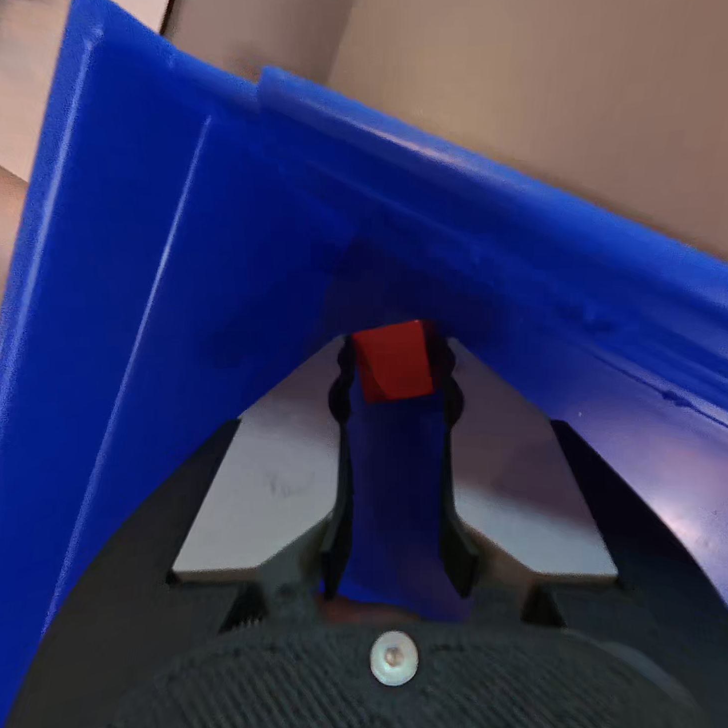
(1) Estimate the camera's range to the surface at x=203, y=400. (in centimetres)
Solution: 13.9 cm.
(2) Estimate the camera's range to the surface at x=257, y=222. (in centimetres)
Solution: 11.7 cm.
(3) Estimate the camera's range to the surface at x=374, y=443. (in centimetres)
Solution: 17.2 cm.
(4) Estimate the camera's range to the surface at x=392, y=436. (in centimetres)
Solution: 16.9 cm.
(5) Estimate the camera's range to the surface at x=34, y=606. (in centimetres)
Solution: 12.4 cm.
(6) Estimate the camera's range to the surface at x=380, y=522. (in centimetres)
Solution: 17.5 cm.
